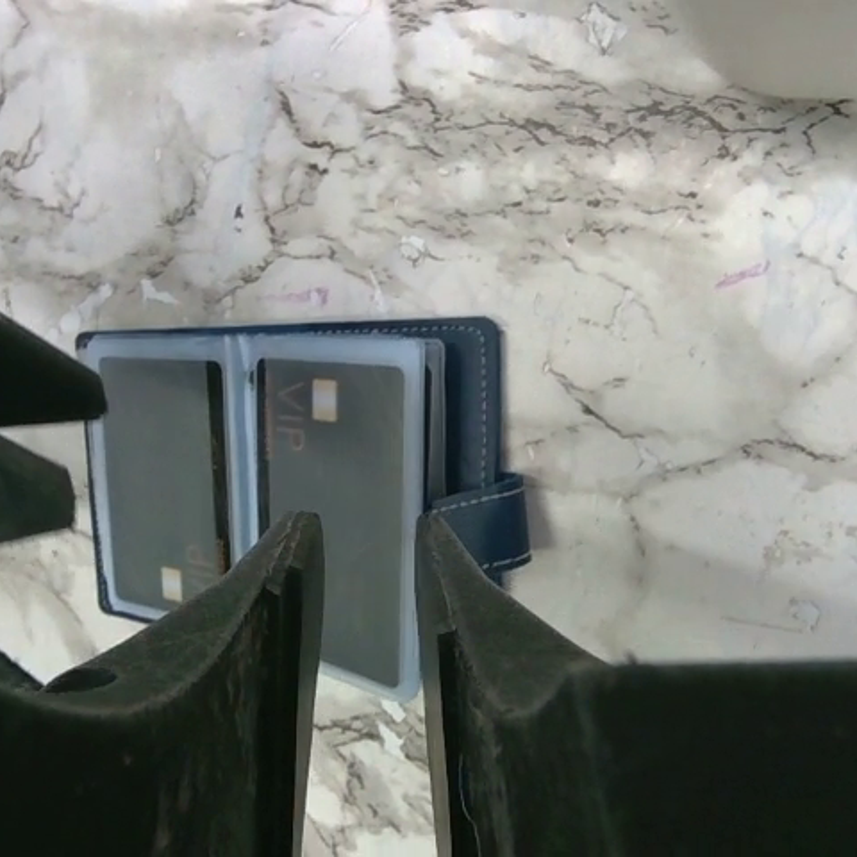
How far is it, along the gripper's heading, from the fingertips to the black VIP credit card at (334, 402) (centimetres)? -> Looks like 5.7 cm.
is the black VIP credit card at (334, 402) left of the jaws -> Yes
